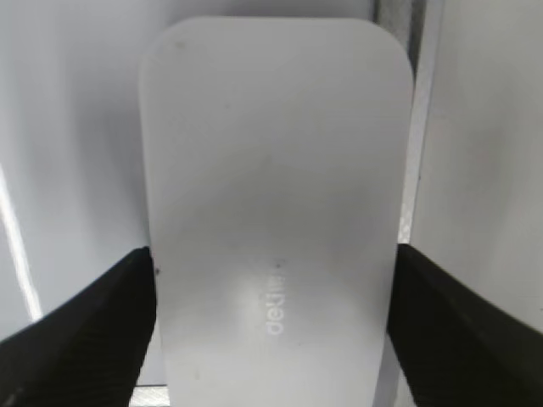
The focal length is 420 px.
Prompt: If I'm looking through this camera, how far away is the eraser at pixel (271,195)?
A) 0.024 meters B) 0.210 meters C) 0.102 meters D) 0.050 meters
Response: C)

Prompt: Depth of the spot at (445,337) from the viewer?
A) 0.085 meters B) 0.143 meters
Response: A)

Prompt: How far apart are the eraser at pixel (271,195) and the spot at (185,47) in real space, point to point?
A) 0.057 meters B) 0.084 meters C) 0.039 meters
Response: C)

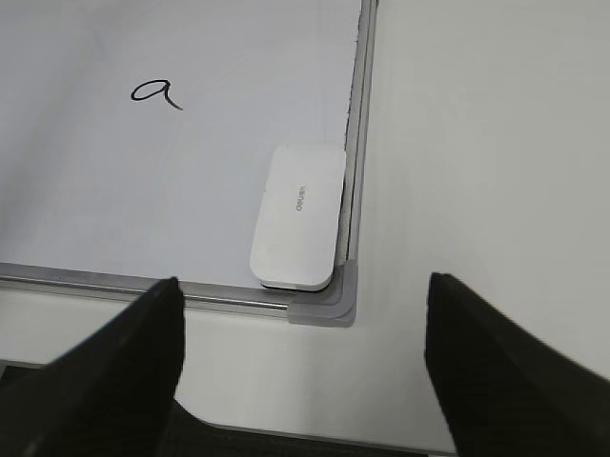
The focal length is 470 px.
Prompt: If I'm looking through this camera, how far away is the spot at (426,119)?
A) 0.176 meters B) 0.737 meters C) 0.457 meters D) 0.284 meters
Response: C)

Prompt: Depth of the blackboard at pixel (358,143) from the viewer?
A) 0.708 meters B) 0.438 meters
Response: B)

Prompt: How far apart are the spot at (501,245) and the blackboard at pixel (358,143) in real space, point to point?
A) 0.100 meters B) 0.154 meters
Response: B)

